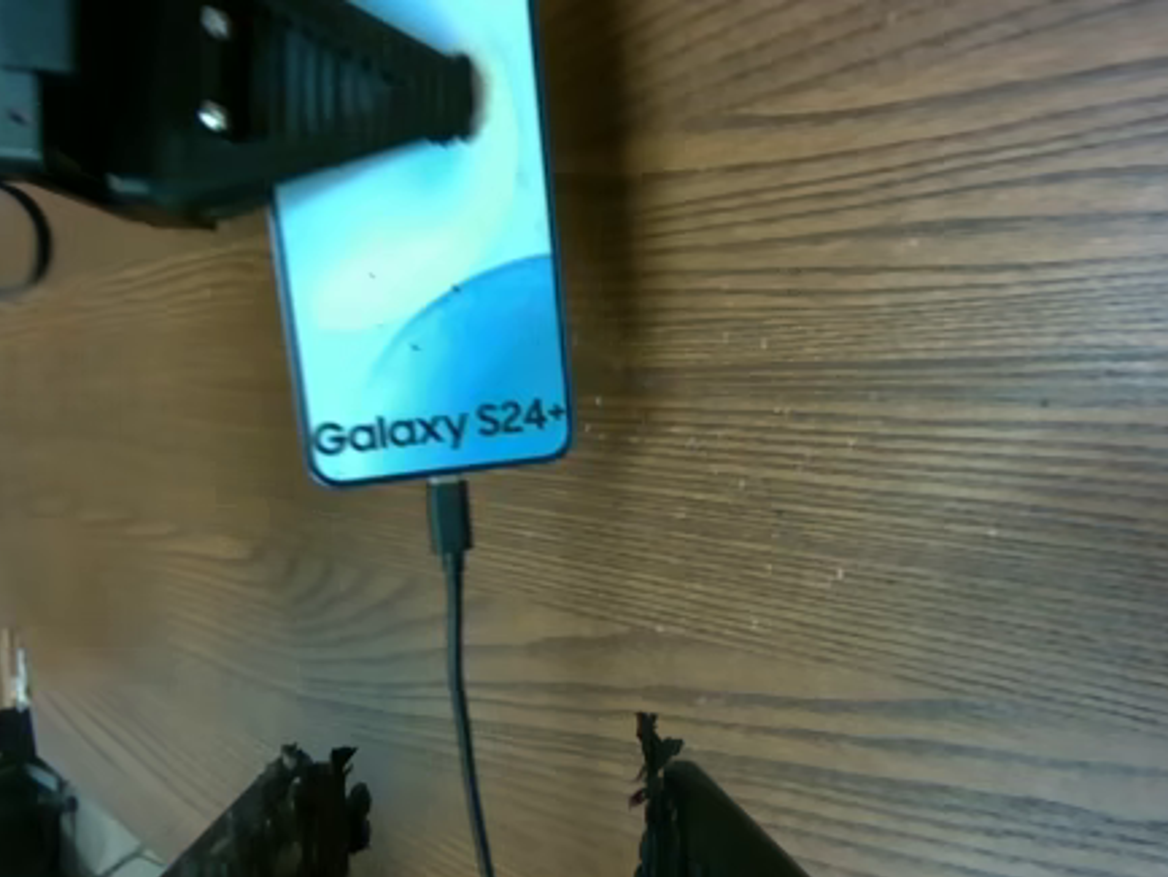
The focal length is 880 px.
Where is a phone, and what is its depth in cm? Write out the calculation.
Location: (414, 233)
Edge pixels: (275, 250), (551, 224)
Size in the image = √((551 − 275)² + (250 − 224)²) = 277 px
True size ≈ 7.4 cm
Distance from the camera = focal length × true size ÷ size in the image = 880 × 7.4 ÷ 277 = 23.5 cm
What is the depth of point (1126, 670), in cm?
20.5
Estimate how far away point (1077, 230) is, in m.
0.200
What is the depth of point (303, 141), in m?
0.210
